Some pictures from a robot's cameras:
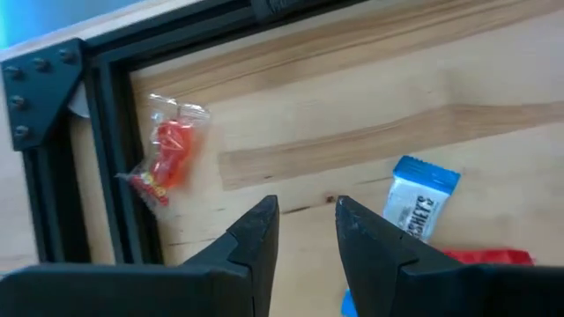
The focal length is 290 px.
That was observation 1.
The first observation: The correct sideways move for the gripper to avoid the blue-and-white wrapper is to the left.
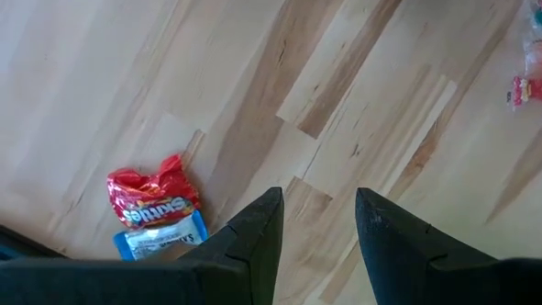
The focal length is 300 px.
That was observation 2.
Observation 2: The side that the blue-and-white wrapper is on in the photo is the left.
